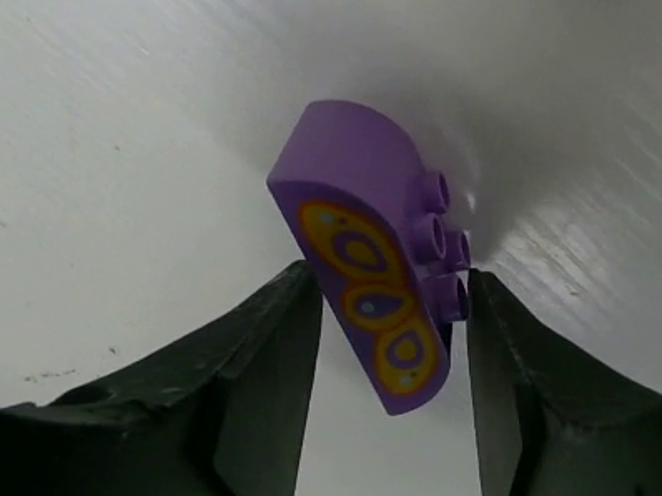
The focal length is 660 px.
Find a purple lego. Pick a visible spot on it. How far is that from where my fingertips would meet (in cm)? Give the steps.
Where the fingertips would meet: at (389, 280), depth ≈ 14.9 cm
Purple lego: at (358, 197), depth ≈ 11.9 cm
Forward = object depth − fingertip depth = 11.9 − 14.9 = -3.0 cm
Right of the fingertips ≈ -0.4 cm
Down from the fingertips ≈ -1.8 cm
Straight-line distance = √(forward² + right² + down²) = √((-3.0)² + (-0.4)² + (-1.8)²) = 3.5 cm
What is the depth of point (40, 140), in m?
0.153
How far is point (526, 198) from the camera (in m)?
0.147
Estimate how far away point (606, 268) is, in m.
0.155
